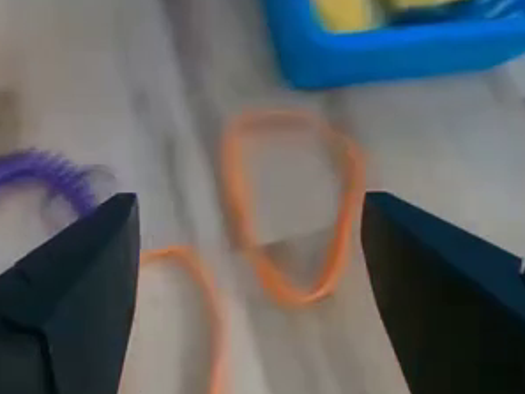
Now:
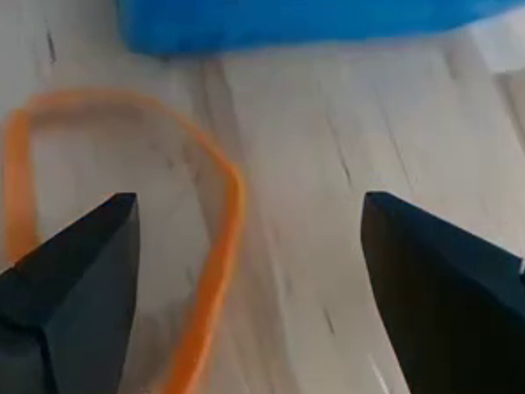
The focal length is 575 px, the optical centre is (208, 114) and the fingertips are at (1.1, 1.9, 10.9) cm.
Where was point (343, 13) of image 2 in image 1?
[417, 61]
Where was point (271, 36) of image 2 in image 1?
[377, 76]
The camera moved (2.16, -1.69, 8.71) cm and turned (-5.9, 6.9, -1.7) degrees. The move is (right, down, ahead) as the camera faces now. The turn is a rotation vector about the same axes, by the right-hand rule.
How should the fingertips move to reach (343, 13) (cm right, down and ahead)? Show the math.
Same point in image 1: (417, 61)
Lens distortion: small
Corrected for the turn = (417, 61) rotated by (5.9, -6.9, 1.7) degrees = (346, 9)
Parallax in y = 9 - 13 = -4 px, too small to triangulate
Depth ≈ 10.9 cm
Right of the camera = (x - centre x) × depth / focal length = (343 - 208) × 10.9 / 575 = 2.6 cm
Down from the camera = (y - centre y) × depth / focal length = (13 - 114) × 10.9 / 575 = -1.9 cm
From the fingertips = (right, down, depth) - fingertips = (2.6, -1.9, 10.9) - (1.1, 1.9, 10.9) = (1.5, -3.8, 0.0) cm
Is that point where the fingertips would close? no
